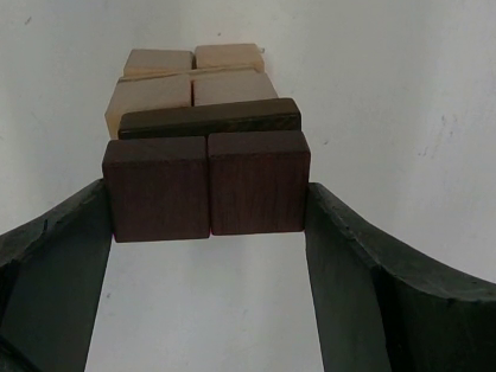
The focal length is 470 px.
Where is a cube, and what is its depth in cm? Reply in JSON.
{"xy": [259, 167], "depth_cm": 13.8}
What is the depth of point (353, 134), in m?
0.26
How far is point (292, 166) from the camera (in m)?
0.14
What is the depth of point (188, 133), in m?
0.15
